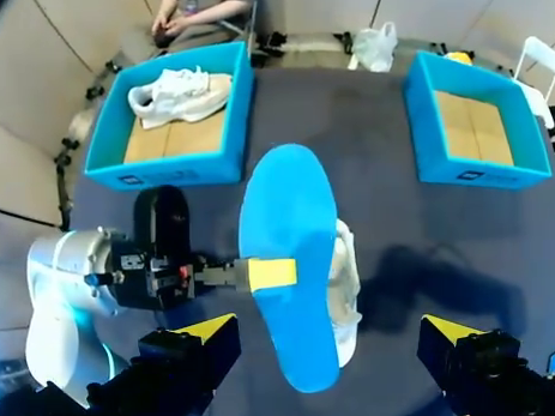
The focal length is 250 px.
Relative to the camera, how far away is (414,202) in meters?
0.509

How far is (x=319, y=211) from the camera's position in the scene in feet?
0.728

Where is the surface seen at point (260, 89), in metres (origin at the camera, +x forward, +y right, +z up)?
(0.615, -0.056, 0.310)

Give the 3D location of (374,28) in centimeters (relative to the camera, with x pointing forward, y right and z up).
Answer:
(140.8, 61.6, 134.2)

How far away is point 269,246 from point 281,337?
85 millimetres

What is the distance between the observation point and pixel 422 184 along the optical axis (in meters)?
0.516

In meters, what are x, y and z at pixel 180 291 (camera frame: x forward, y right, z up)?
(0.196, -0.085, -0.068)

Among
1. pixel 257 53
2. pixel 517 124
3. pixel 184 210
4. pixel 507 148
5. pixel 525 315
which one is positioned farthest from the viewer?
pixel 257 53

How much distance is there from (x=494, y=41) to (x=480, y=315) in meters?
2.191

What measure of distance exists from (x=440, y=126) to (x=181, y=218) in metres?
0.467

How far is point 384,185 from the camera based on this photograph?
20.69 inches

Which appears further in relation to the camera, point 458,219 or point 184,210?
point 458,219

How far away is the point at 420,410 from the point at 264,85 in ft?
3.020

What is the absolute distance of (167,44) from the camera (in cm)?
95.3

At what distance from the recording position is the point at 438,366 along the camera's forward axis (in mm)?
73

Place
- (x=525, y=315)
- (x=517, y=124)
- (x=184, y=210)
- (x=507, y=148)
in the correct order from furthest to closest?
(x=507, y=148) > (x=517, y=124) > (x=525, y=315) > (x=184, y=210)

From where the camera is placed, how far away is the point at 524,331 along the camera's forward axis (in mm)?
384

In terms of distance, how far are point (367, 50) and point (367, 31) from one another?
0.147 meters

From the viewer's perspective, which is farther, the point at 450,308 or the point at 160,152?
the point at 160,152

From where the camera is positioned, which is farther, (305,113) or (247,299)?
(305,113)

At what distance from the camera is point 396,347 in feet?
1.449

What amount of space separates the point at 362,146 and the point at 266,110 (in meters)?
0.250

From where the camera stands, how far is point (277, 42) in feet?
5.232
